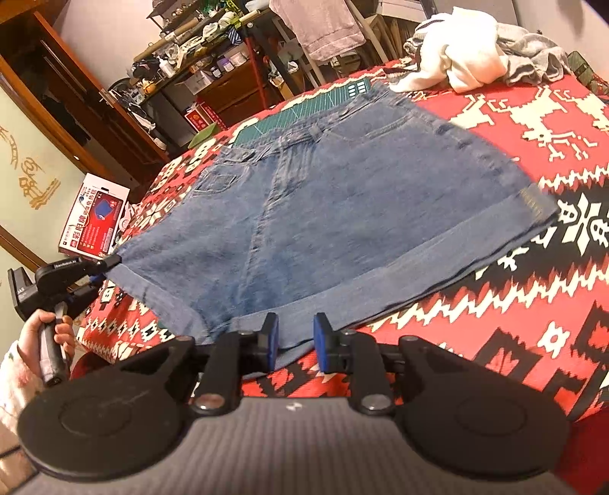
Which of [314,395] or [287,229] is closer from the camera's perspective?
[314,395]

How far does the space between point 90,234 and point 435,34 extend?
176.2cm

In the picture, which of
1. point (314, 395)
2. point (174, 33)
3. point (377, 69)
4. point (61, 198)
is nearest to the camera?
point (314, 395)

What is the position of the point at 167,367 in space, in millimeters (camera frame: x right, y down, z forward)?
(-34, 31, 66)

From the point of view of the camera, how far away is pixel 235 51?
1.466 metres

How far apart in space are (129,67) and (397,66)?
7.921 ft

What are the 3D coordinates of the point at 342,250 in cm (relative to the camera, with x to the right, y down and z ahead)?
(4.2, 0.0, 24.1)

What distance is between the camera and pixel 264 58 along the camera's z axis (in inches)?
58.96

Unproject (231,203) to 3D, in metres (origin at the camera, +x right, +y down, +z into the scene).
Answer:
(-0.082, -0.062, 0.366)

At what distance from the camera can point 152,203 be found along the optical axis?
0.621 metres

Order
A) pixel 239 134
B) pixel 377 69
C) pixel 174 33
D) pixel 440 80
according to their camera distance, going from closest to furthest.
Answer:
pixel 440 80 → pixel 377 69 → pixel 239 134 → pixel 174 33

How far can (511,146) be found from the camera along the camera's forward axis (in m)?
0.209

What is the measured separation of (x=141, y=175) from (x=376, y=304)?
311.1cm

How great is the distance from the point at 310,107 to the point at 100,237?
1.483 m

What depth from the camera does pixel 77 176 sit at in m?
1.421

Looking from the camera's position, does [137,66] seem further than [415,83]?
Yes

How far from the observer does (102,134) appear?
2239mm

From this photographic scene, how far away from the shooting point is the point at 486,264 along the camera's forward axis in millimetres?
171

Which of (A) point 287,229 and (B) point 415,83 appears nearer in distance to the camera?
(A) point 287,229

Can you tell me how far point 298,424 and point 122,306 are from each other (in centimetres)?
47.1

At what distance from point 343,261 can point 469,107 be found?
262 millimetres

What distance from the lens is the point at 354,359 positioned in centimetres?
7.8

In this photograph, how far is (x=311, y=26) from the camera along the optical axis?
897 mm
